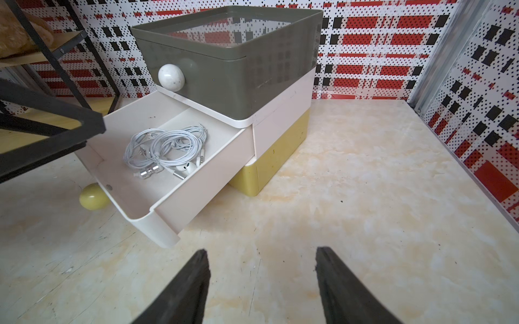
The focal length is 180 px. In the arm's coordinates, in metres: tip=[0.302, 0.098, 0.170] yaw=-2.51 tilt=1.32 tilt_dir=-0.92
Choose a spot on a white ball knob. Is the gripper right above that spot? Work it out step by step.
White ball knob: at (172, 80)
Where the gripper would land: below the image
Offset right in the image ≈ -0.106 m
Offset up in the image ≈ 0.178 m
Image right, in the arm's axes = (cos(yaw), sin(yaw)) = (cos(-2.51), sin(-2.51)) = (-0.807, -0.590)
Image up, in the arm's axes = (-sin(yaw), cos(yaw)) = (0.590, -0.807)
Move = offset right · image right + offset up · image up = -0.106 · (-0.807, -0.590) + 0.178 · (0.590, -0.807) = (0.191, -0.081) m
Target = tip + move = (0.302, 0.098) + (0.191, -0.081) = (0.493, 0.017) m
Length of the move = √(0.191² + (-0.081)²) = 0.207 m
Lined up (within 0.02 m)? 0.207 ≥ 0.02, so no
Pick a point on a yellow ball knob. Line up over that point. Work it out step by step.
Yellow ball knob: at (94, 199)
Where the gripper would land: below the image
Offset right in the image ≈ -0.189 m
Offset up in the image ≈ 0.082 m
Image right, in the arm's axes = (cos(yaw), sin(yaw)) = (cos(-2.51), sin(-2.51)) = (-0.807, -0.590)
Image up, in the arm's axes = (-sin(yaw), cos(yaw)) = (0.590, -0.807)
Move = offset right · image right + offset up · image up = -0.189 · (-0.807, -0.590) + 0.082 · (0.590, -0.807) = (0.201, 0.045) m
Target = tip + move = (0.302, 0.098) + (0.201, 0.045) = (0.503, 0.143) m
Length of the move = √(0.201² + 0.045²) = 0.206 m
Lined up already (within 0.02 m)? 0.206 ≥ 0.02, so no
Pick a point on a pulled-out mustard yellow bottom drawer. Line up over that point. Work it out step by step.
Pulled-out mustard yellow bottom drawer: at (256, 173)
Where the gripper would land: below the image
Offset right in the image ≈ -0.016 m
Offset up in the image ≈ 0.159 m
Image right, in the arm's axes = (cos(yaw), sin(yaw)) = (cos(-2.51), sin(-2.51)) = (-0.807, -0.590)
Image up, in the arm's axes = (-sin(yaw), cos(yaw)) = (0.590, -0.807)
Move = offset right · image right + offset up · image up = -0.016 · (-0.807, -0.590) + 0.159 · (0.590, -0.807) = (0.107, -0.119) m
Target = tip + move = (0.302, 0.098) + (0.107, -0.119) = (0.409, -0.021) m
Length of the move = √(0.107² + (-0.119)²) = 0.160 m
Lined up already (within 0.02 m)? 0.160 ≥ 0.02, so no
